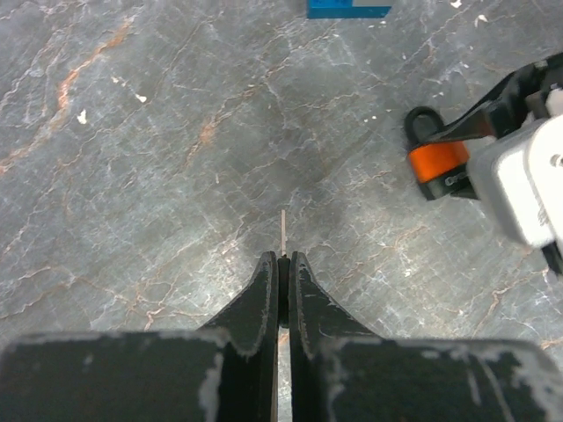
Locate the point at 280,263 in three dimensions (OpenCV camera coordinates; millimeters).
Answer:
(0, 18, 129)

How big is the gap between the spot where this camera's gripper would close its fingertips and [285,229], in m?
0.16

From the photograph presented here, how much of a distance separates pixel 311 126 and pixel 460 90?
0.422 ft

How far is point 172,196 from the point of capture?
302mm

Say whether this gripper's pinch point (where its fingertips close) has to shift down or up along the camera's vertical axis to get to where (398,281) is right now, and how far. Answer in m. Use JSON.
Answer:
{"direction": "down", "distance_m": 0.040}

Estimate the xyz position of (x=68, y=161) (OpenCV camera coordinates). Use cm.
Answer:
(-16.5, -3.9, 29.7)

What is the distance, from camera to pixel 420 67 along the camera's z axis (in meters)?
0.31

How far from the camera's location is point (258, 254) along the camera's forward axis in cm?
30.8

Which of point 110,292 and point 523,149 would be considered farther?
point 110,292

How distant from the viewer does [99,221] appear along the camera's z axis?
30.0 cm

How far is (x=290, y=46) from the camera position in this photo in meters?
0.30

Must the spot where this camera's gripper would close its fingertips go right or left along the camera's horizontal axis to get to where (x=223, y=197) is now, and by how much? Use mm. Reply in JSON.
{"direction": "left", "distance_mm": 47}

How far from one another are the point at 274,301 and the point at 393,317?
248 millimetres

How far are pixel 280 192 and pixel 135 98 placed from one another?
0.443 feet

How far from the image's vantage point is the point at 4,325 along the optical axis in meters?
0.30

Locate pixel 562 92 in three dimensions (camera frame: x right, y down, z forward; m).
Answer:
(0.123, -0.052, 0.162)

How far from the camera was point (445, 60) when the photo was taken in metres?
0.31

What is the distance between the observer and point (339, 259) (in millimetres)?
312

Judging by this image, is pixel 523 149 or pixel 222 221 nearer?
pixel 523 149

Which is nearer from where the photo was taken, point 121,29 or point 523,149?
point 523,149

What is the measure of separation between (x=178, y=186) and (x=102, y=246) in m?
0.07

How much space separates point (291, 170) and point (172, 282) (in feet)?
0.43

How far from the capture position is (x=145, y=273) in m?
0.30

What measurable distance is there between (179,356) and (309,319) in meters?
0.05

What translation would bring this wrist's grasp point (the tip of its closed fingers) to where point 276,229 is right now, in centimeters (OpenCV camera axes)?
(-0.5, -0.4, 15.9)
